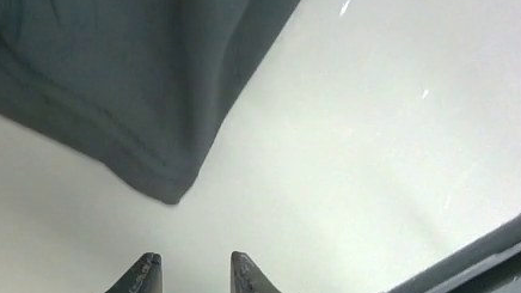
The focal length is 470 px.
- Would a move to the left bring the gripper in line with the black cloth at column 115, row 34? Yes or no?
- yes
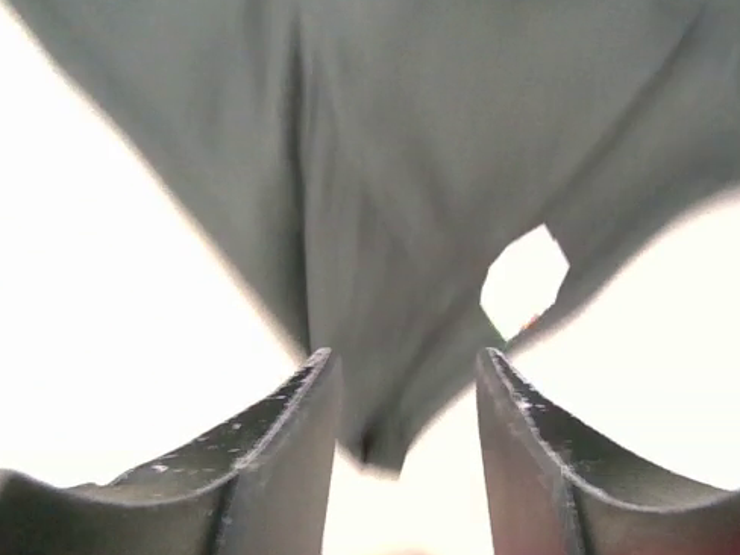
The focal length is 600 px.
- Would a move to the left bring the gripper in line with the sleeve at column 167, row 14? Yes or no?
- yes
